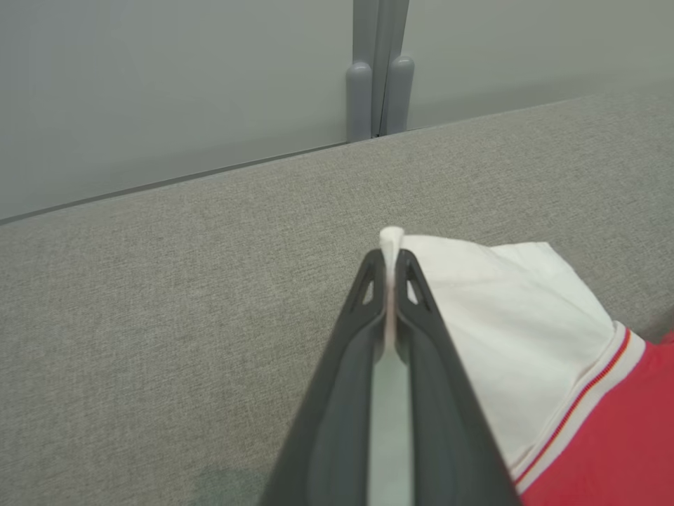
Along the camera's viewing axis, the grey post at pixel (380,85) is 20.5 inches out.
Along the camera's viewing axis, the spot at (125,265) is 8.6 inches out.
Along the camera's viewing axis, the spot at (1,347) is 7.8 inches out.
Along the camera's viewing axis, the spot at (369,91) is 20.3 inches out.
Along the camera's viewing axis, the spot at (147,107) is 18.2 inches out.
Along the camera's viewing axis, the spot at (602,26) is 20.0 inches out.
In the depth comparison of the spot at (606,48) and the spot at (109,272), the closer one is the spot at (109,272).
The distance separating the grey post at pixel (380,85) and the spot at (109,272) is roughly 18.0 inches.
